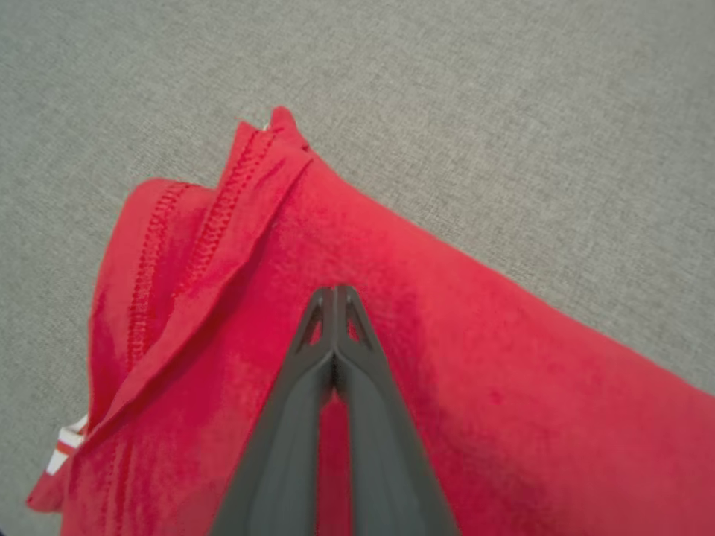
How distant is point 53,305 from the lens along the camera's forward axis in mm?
148

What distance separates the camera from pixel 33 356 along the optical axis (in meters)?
0.144

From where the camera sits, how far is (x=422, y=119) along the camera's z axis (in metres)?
0.171

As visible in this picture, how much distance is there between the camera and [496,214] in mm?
160

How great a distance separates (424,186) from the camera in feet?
0.531

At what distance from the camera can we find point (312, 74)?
17.6cm

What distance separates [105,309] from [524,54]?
212 millimetres

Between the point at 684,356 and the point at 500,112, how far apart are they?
0.123 meters

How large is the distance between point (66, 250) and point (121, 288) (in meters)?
0.079

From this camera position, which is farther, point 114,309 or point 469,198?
point 469,198

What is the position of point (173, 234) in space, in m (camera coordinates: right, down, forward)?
(-0.055, -0.010, 0.105)

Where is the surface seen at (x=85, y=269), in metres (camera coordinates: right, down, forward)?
(-0.120, 0.001, 0.151)

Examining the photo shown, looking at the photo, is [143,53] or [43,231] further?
[143,53]

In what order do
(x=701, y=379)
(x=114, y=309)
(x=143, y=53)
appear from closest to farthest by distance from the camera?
(x=114, y=309) → (x=701, y=379) → (x=143, y=53)

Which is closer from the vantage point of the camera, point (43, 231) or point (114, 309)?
point (114, 309)

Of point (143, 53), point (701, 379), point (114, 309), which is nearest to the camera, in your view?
point (114, 309)

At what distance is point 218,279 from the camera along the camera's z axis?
104mm

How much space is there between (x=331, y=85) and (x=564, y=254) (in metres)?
0.127

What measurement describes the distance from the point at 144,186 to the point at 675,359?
0.654 feet

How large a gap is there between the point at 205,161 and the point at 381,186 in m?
0.081

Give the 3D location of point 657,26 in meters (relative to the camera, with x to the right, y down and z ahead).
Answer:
(0.158, -0.127, 0.200)

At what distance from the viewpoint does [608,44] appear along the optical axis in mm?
192

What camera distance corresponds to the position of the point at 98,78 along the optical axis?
174mm
